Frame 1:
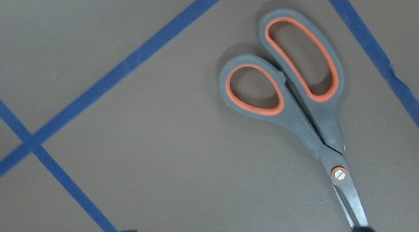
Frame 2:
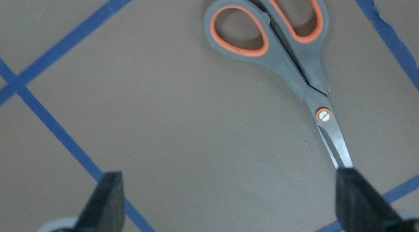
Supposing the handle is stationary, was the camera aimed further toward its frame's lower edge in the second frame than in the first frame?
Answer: Yes
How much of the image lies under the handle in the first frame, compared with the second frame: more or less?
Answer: Less
